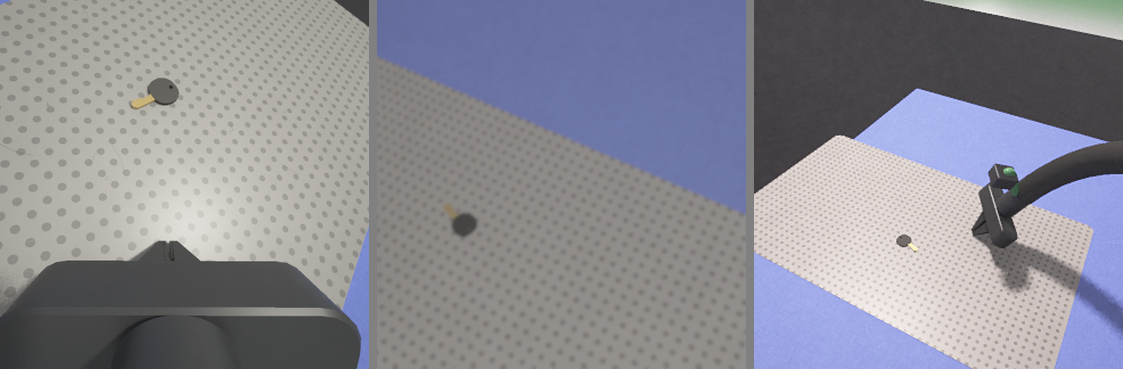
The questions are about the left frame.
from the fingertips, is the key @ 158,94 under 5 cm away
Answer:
No
